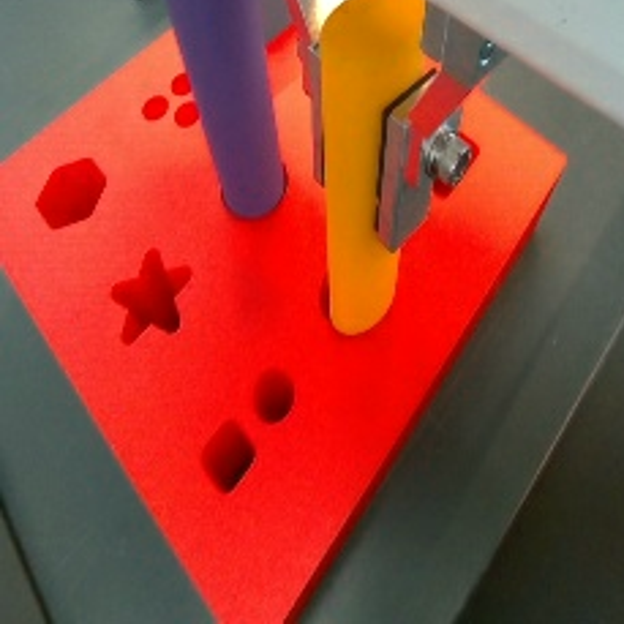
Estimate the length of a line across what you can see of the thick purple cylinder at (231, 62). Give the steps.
Physical size ≈ 2.8 cm
Endpoints: (190, 75), (263, 53)
Size in pixels = √((263 − 190)² + (75 − 53)²) = 76 px
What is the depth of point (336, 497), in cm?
16.4
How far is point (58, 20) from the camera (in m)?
0.36
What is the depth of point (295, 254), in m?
0.21
